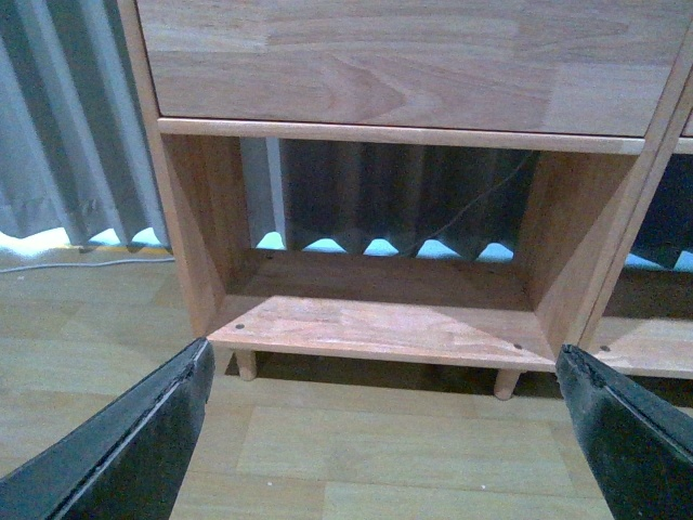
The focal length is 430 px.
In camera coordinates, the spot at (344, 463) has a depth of 65.7 centimetres.
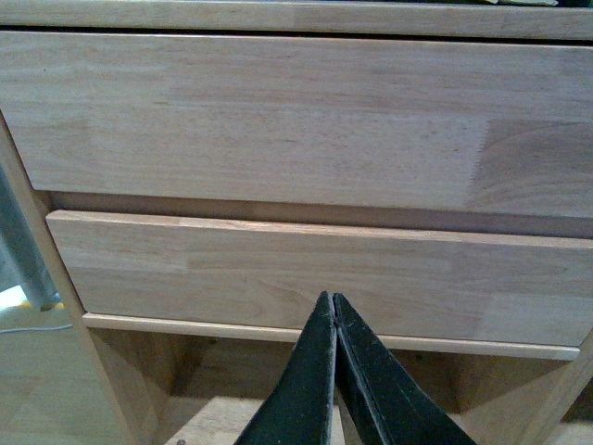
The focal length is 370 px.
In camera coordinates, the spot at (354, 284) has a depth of 36.4 centimetres.
